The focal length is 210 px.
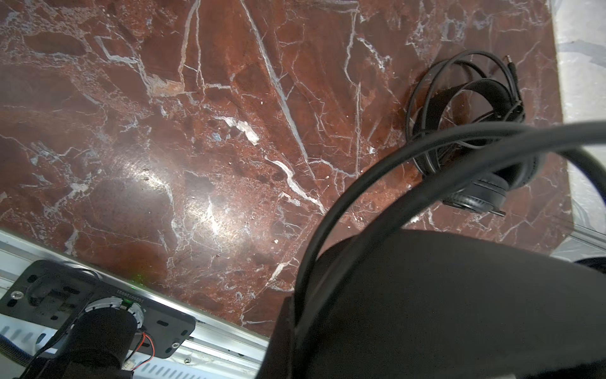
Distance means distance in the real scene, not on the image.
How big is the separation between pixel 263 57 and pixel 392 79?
0.180 m

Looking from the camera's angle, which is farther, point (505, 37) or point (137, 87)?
point (505, 37)

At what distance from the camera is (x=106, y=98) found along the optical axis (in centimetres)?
20.9

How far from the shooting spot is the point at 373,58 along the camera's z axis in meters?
0.280

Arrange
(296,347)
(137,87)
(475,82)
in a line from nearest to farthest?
1. (296,347)
2. (137,87)
3. (475,82)

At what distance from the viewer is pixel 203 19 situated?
21.2 cm

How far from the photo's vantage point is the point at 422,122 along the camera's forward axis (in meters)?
0.292

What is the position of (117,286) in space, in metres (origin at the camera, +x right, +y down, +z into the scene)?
(-0.237, 0.117, 0.272)

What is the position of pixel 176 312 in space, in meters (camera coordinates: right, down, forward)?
(-0.182, 0.168, 0.308)

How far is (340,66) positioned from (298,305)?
27.0 centimetres

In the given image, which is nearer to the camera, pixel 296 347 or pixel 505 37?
pixel 296 347

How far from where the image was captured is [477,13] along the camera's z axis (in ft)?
1.003

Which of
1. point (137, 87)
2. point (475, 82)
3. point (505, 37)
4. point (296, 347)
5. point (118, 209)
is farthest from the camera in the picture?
point (505, 37)

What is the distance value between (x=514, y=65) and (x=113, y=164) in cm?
60.5

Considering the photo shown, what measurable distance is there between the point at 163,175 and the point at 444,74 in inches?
16.25

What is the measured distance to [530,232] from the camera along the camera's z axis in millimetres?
572

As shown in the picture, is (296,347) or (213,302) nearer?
(296,347)

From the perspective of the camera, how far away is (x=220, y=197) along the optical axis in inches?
10.89

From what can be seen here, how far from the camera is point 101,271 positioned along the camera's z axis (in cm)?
26.1

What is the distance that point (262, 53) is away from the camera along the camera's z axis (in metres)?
0.238

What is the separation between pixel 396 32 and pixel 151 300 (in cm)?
47.2

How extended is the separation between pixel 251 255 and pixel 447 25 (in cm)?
41.6

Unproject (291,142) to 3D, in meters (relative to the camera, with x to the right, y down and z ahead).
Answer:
(-0.014, -0.058, 0.283)
